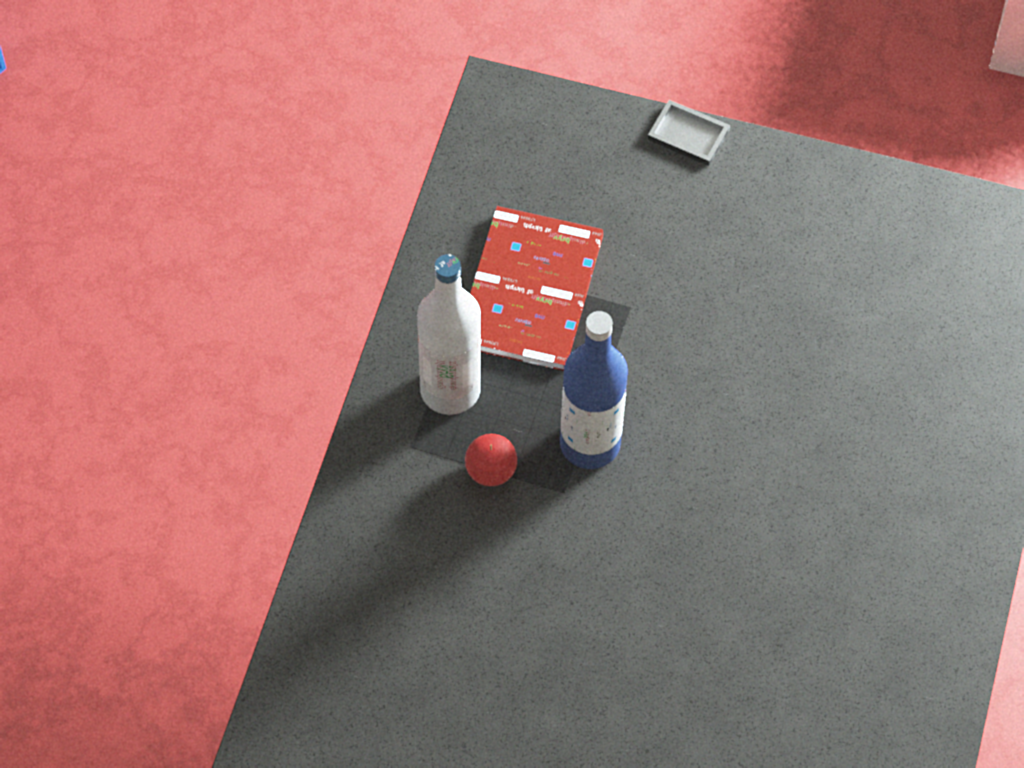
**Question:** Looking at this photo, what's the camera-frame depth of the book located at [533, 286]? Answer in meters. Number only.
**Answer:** 3.46

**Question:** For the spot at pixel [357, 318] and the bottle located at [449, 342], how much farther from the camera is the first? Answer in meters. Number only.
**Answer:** 0.94

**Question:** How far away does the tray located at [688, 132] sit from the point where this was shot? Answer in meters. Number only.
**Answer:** 3.59

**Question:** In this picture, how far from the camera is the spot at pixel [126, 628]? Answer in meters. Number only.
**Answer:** 3.91

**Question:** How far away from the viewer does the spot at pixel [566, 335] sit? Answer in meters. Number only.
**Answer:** 3.43

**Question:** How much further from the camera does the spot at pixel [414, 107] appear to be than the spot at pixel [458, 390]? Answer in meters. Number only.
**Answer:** 1.02

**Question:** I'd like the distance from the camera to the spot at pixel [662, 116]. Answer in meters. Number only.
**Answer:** 3.59

